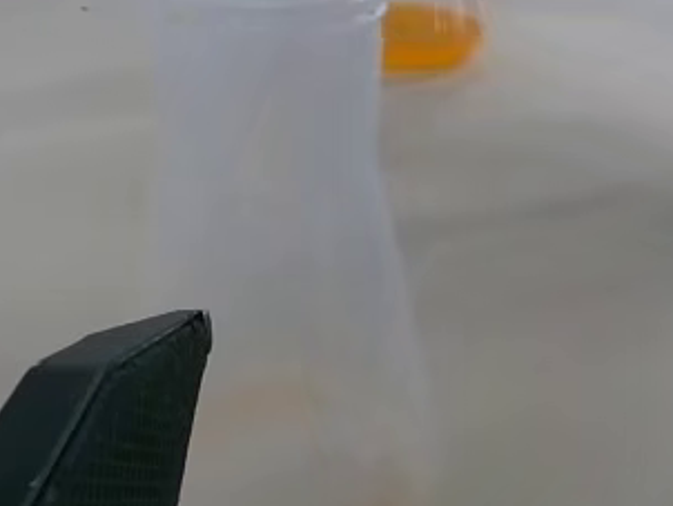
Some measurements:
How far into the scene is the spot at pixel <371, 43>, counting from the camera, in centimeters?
Around 15.5 cm.
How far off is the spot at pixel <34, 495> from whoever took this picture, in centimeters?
Around 6.4 cm.
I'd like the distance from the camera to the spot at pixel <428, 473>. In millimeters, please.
Around 227 mm.
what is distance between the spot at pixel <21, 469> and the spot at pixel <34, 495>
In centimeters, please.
Around 0.3 cm.
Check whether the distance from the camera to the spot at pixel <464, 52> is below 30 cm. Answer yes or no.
No.
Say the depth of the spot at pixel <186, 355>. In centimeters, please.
Around 9.6 cm.
